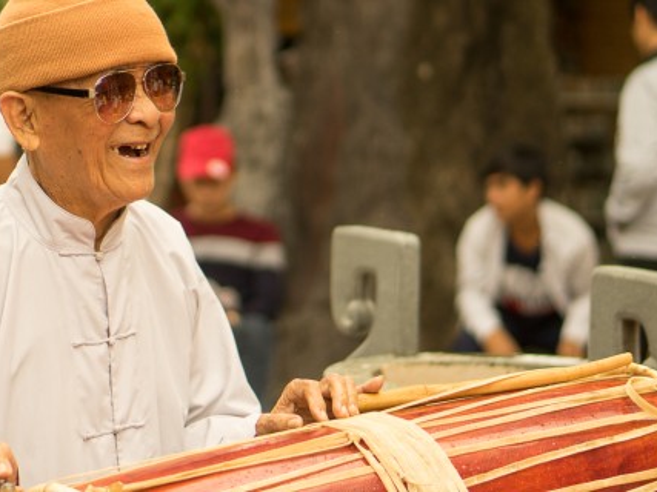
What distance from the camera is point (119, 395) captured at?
5.08 m

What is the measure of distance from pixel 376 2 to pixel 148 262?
9.51 meters

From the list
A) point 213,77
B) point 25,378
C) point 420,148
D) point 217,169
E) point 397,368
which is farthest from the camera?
point 213,77

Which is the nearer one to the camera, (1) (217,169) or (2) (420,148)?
(1) (217,169)

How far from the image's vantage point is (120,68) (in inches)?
195

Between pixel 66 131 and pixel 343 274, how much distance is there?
3.67 meters

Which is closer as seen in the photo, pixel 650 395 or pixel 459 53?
pixel 650 395

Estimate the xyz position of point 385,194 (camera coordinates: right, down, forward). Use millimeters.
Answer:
(299, -271, 14832)

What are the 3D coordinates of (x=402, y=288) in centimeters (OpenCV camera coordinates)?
(21, 12, 816)

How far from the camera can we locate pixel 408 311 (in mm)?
8203

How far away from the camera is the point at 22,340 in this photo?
16.0 feet

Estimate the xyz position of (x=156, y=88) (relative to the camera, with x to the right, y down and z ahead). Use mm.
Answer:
(-308, -282, 5049)

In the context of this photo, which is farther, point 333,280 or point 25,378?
point 333,280

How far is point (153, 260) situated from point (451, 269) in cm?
974

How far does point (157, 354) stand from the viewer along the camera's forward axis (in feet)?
17.2

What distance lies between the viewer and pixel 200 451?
184 inches

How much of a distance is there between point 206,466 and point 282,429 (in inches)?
16.5

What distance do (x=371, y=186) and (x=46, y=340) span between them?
9.96 meters

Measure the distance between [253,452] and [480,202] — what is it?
1029 cm

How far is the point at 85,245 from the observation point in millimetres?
5070

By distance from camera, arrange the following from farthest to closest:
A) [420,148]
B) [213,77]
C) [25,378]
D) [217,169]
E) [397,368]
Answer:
[213,77] > [420,148] > [217,169] > [397,368] > [25,378]

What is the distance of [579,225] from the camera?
36.9 ft

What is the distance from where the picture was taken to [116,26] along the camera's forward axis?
4.93 m
